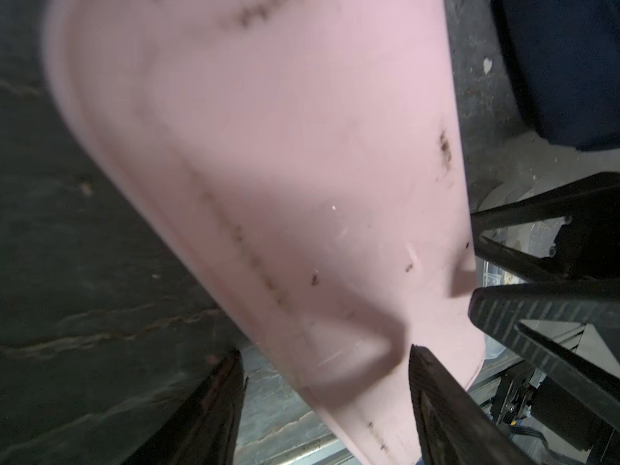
Work out how far the spot at pixel (616, 71) is from the camera's viewpoint. Answer in centimeters. No need to be exact. Leave out the unit. -> 10
Work out how far the spot at pixel (317, 448) is from the camera's viewpoint. Answer in centimeters. No need to be exact. Leave out the unit. -> 14
Work out how far the spot at pixel (159, 101) is from the camera's viewpoint. Answer in centimeters. No need to be exact. Leave out the unit. -> 4
Work out how far the spot at pixel (322, 273) is from the camera's viewpoint. Answer in centimeters. No need to be exact. Leave out the unit. -> 7
Work out how far the spot at pixel (174, 356) is from the camera's viewpoint. Answer in centimeters. No need to be exact. Leave out the unit. -> 9
